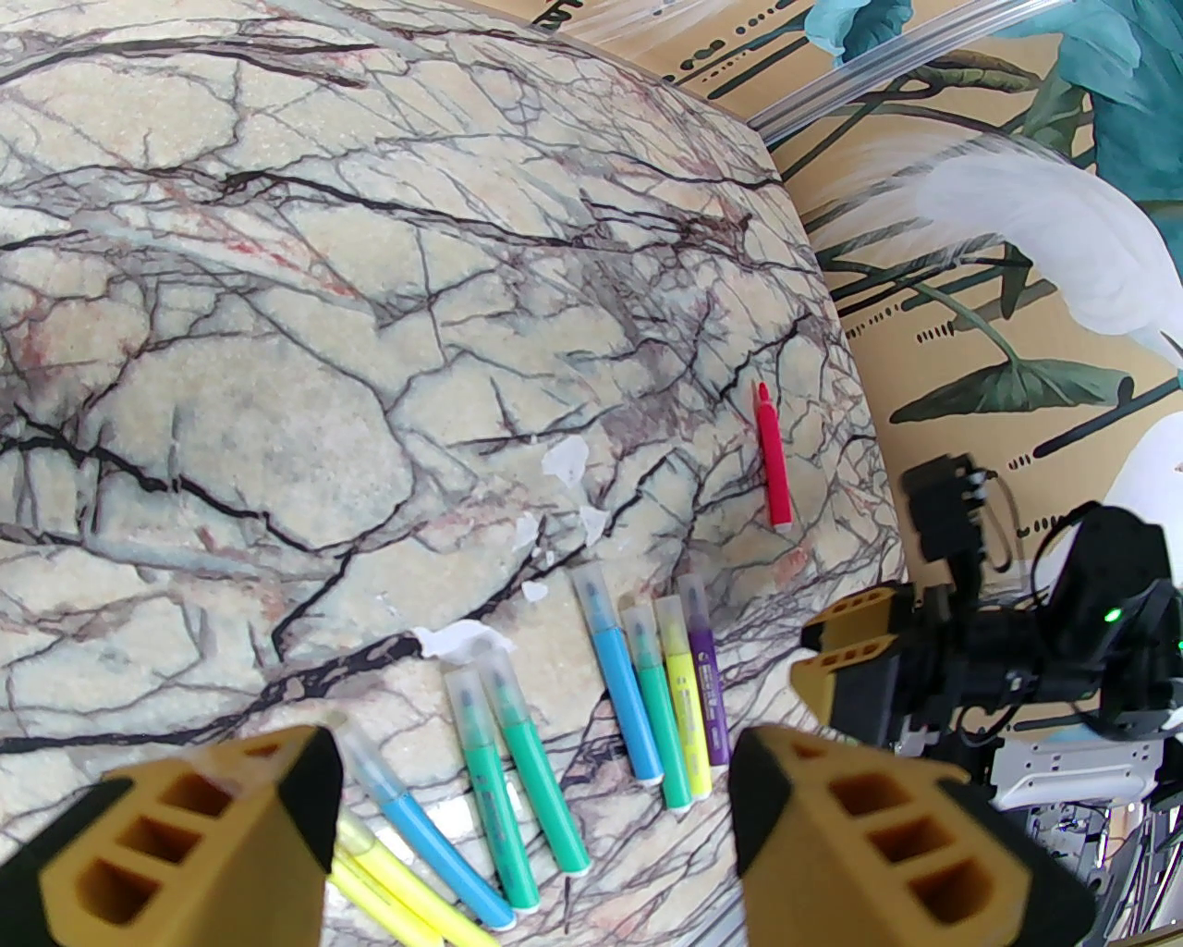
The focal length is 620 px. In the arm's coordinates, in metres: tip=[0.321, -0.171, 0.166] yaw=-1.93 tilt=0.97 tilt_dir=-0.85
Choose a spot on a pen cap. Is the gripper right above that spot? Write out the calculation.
Pen cap: pixel (639, 620)
Going straight down, the gripper lands at: (275, 687)
Offset right in the image ≈ 0.193 m
Offset up in the image ≈ 0.037 m
Image right, in the arm's axes = (cos(yaw), sin(yaw)) = (cos(-1.93), sin(-1.93)) = (-0.352, -0.936)
Image up, in the arm's axes = (-sin(yaw), cos(yaw)) = (0.936, -0.352)
Move = offset right * image right + offset up * image up = 0.193 * (-0.352, -0.936) + 0.037 * (0.936, -0.352) = (-0.033, -0.194) m
Goal = tip + move = (0.321, -0.171) + (-0.033, -0.194) = (0.288, -0.365) m
Distance to move = sqrt((-0.033)^2 + (-0.194)^2) = 0.197 m
Lined up (within 0.02 m)? 0.197 >= 0.02, so no
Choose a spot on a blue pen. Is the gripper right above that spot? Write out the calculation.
Blue pen: pixel (610, 645)
Going straight down, the gripper lands at: (275, 687)
Offset right in the image ≈ 0.167 m
Offset up in the image ≈ 0.023 m
Image right, in the arm's axes = (cos(yaw), sin(yaw)) = (cos(-1.93), sin(-1.93)) = (-0.352, -0.936)
Image up, in the arm's axes = (-sin(yaw), cos(yaw)) = (0.936, -0.352)
Move = offset right * image right + offset up * image up = 0.167 * (-0.352, -0.936) + 0.023 * (0.936, -0.352) = (-0.037, -0.164) m
Goal = tip + move = (0.321, -0.171) + (-0.037, -0.164) = (0.284, -0.335) m
Distance to move = sqrt((-0.037)^2 + (-0.164)^2) = 0.168 m
Lined up (within 0.02 m)? 0.168 >= 0.02, so no
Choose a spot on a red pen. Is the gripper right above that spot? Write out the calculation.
Red pen: pixel (765, 412)
Going straight down, the gripper lands at: (275, 687)
Offset right in the image ≈ 0.348 m
Offset up in the image ≈ 0.198 m
Image right, in the arm's axes = (cos(yaw), sin(yaw)) = (cos(-1.93), sin(-1.93)) = (-0.352, -0.936)
Image up, in the arm's axes = (-sin(yaw), cos(yaw)) = (0.936, -0.352)
Move = offset right * image right + offset up * image up = 0.348 * (-0.352, -0.936) + 0.198 * (0.936, -0.352) = (0.063, -0.395) m
Goal = tip + move = (0.321, -0.171) + (0.063, -0.395) = (0.384, -0.566) m
Distance to move = sqrt(0.063^2 + (-0.395)^2) = 0.400 m
Lined up (within 0.02 m)? 0.400 >= 0.02, so no
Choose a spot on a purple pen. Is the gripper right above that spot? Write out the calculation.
Purple pen: pixel (691, 590)
Going straight down, the gripper lands at: (275, 687)
Offset right in the image ≈ 0.247 m
Offset up in the image ≈ 0.056 m
Image right, in the arm's axes = (cos(yaw), sin(yaw)) = (cos(-1.93), sin(-1.93)) = (-0.352, -0.936)
Image up, in the arm's axes = (-sin(yaw), cos(yaw)) = (0.936, -0.352)
Move = offset right * image right + offset up * image up = 0.247 * (-0.352, -0.936) + 0.056 * (0.936, -0.352) = (-0.035, -0.251) m
Goal = tip + move = (0.321, -0.171) + (-0.035, -0.251) = (0.286, -0.422) m
Distance to move = sqrt((-0.035)^2 + (-0.251)^2) = 0.253 m
Lined up (within 0.02 m)? 0.253 >= 0.02, so no
